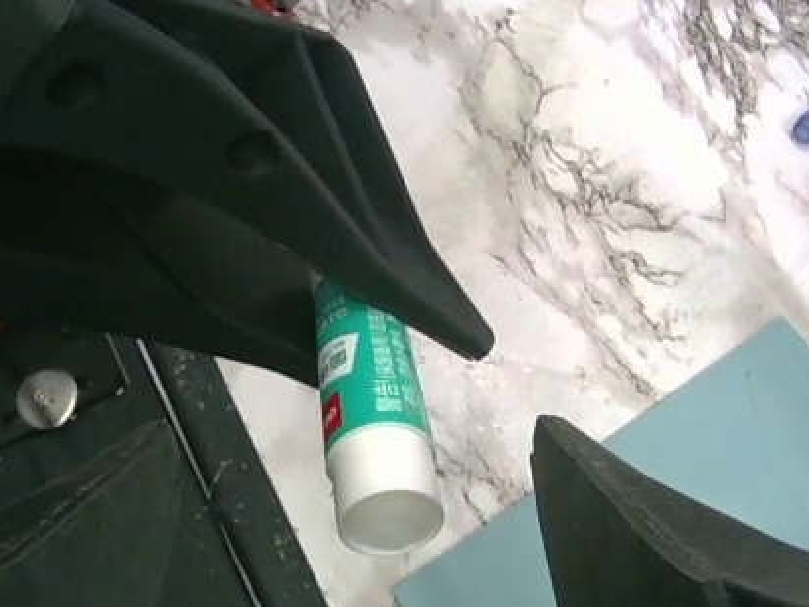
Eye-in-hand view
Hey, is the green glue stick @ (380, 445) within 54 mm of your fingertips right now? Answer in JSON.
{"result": true}
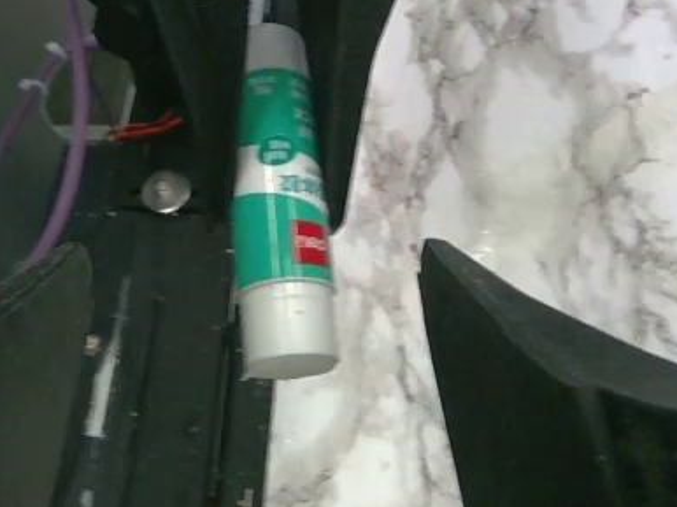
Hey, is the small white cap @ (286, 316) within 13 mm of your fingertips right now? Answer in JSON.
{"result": false}
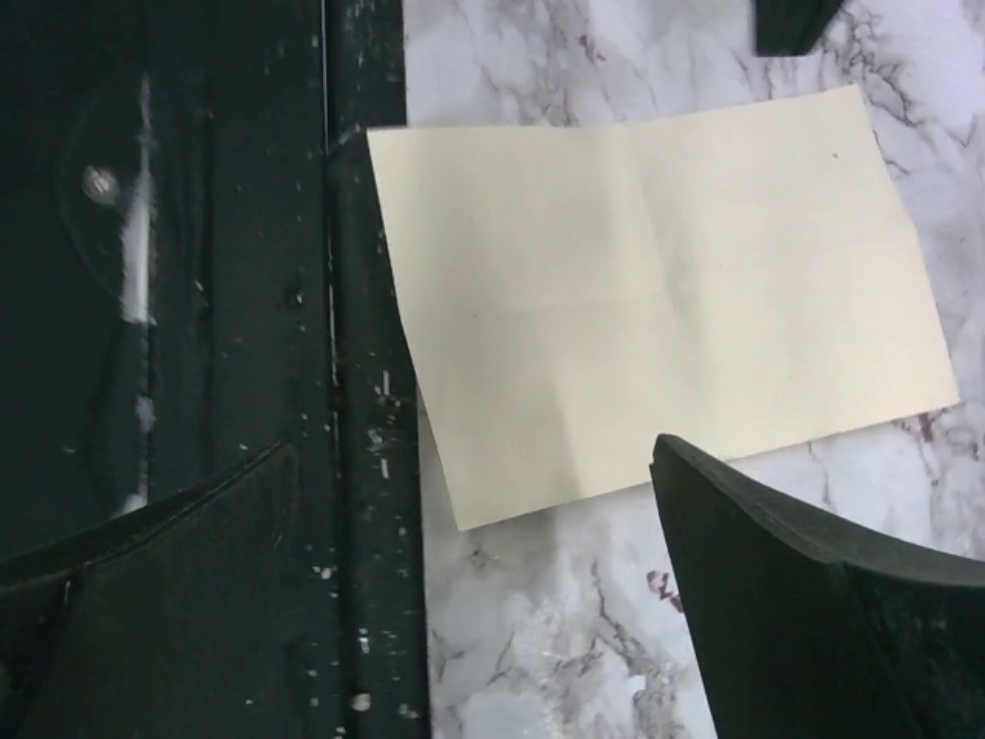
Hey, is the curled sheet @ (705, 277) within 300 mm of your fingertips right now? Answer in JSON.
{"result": true}
